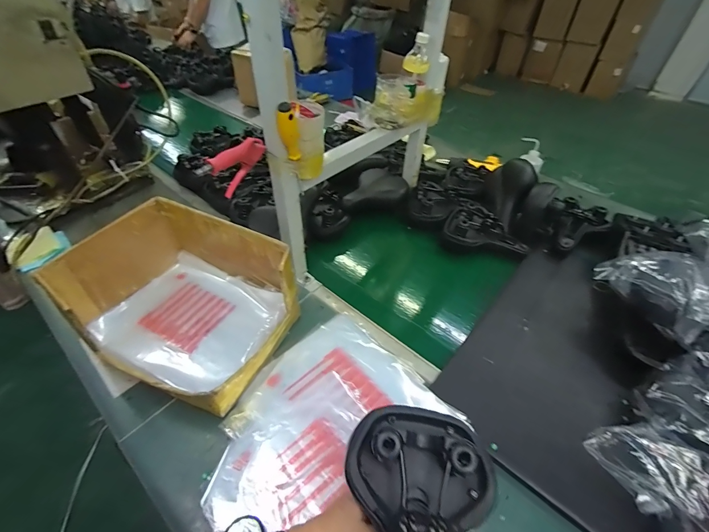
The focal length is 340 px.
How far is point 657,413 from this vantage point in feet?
2.005

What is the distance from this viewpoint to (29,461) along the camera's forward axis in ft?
4.047

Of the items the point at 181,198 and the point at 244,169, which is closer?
the point at 244,169

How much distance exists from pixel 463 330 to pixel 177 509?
2.209 ft

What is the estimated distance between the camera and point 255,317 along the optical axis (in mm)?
836

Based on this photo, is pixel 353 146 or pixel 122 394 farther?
pixel 353 146

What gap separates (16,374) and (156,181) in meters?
1.000

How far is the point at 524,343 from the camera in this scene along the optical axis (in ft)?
2.651

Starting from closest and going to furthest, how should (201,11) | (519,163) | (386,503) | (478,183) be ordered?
(386,503)
(519,163)
(478,183)
(201,11)

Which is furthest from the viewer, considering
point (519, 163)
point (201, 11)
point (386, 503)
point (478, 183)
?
point (201, 11)

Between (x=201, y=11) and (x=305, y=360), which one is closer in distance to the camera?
(x=305, y=360)

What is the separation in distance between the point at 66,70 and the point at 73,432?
1.273 meters

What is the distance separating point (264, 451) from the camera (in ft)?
2.054

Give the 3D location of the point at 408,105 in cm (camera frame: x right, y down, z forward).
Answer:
(14.5, -42.8, 89.5)

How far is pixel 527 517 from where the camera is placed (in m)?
0.567

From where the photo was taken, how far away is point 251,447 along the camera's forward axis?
62.9 cm

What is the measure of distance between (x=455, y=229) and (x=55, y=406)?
5.467ft

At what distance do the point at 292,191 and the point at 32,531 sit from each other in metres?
1.430

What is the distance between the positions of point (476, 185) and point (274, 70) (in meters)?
0.841

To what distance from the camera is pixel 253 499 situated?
1.885ft

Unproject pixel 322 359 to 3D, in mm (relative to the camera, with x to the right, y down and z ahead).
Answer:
(-73, 214, 765)

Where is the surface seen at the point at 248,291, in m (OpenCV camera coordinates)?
(-0.264, 0.063, 0.832)

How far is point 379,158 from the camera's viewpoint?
4.129 feet
